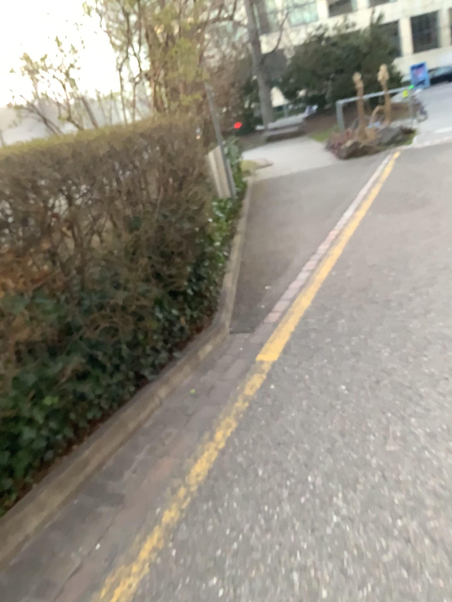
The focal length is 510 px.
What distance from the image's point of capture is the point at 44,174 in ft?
7.10

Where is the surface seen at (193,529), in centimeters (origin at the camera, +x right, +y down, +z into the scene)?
(-12, 89, 192)

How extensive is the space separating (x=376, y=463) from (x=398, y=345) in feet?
3.31

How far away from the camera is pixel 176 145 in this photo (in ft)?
10.3

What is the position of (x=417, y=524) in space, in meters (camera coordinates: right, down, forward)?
(0.64, 0.77, 1.70)

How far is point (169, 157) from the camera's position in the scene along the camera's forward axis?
3.06 metres

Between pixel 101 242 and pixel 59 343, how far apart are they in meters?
0.52

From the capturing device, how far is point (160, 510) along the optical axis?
2070 mm

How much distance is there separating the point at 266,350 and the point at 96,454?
1273 mm

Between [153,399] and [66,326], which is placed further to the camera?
[153,399]

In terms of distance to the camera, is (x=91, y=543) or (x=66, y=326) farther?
(x=66, y=326)

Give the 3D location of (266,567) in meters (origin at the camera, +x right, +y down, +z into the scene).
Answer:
(0.14, 0.90, 1.68)

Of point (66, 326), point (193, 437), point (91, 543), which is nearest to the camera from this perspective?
point (91, 543)

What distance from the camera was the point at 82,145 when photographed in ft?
7.72

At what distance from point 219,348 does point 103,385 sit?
99 cm

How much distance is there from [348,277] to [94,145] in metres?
2.46

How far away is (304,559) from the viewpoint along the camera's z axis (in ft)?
5.49

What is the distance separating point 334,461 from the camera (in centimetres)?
209

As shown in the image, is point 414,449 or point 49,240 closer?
point 414,449

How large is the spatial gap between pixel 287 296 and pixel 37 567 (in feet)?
8.72

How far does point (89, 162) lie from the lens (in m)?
2.37

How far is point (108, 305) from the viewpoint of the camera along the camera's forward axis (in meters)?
2.61

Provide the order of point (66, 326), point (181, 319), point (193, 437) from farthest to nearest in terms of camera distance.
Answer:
point (181, 319) > point (193, 437) > point (66, 326)
